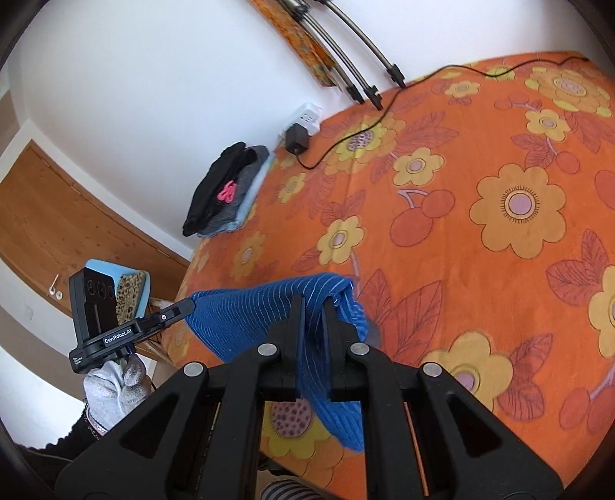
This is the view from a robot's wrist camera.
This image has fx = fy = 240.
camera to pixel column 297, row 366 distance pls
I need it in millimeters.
The camera sees pixel column 297, row 366 at a depth of 76 mm.

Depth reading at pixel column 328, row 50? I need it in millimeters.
The depth at pixel column 328, row 50 is 369 mm.

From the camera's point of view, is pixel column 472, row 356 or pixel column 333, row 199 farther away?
Of pixel column 333, row 199 and pixel column 472, row 356, the more distant from the viewpoint is pixel column 333, row 199.

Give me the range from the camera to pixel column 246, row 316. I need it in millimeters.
The photo places pixel column 246, row 316 at a depth of 171 mm.

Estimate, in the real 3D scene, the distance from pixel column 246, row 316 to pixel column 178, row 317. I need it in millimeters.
The vector from pixel column 246, row 316 to pixel column 178, row 317 has a length of 107 mm.

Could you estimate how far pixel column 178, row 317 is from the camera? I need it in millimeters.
Measured from the camera, pixel column 178, row 317 is 219 mm away.

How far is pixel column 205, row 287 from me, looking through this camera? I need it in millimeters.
The estimated depth of pixel column 205, row 287 from the camera is 505 mm.

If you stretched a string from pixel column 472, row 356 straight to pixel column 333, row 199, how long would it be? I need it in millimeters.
The actual distance between pixel column 472, row 356 and pixel column 333, row 199 is close to 270 mm.

